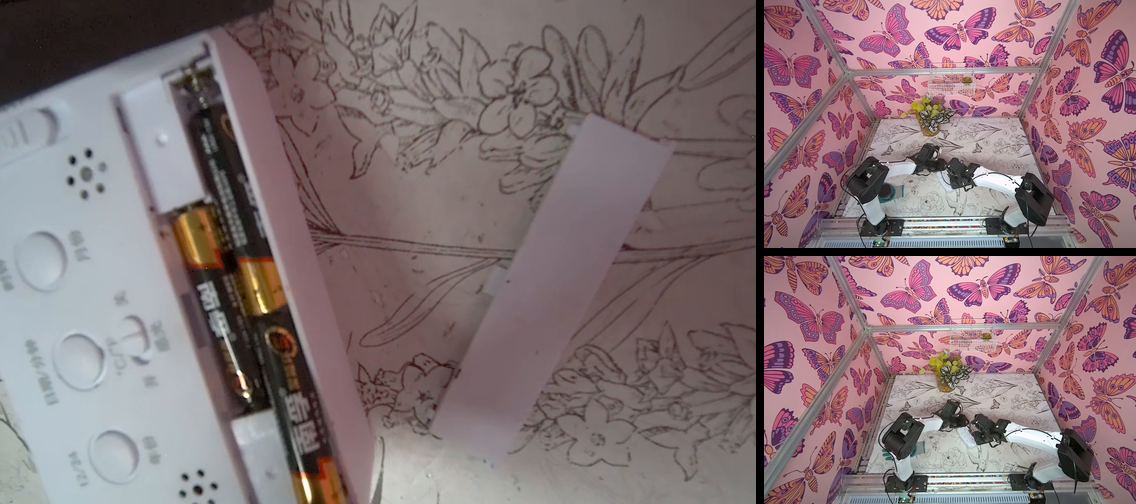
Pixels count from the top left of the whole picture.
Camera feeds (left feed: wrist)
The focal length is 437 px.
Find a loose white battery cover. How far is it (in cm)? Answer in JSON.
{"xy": [555, 291], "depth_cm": 12.5}
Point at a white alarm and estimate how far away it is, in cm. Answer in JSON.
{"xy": [31, 330], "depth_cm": 10.1}
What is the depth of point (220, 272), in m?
0.10
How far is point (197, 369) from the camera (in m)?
0.10
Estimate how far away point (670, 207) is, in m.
0.12
